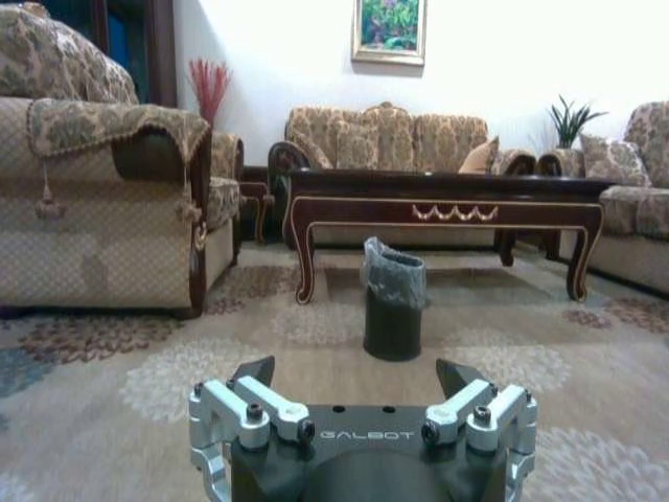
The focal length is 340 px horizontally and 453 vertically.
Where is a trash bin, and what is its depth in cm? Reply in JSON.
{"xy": [393, 279], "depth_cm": 117.2}
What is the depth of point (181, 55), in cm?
336.0
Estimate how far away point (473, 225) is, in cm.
167.4
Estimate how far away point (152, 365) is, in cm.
113.8
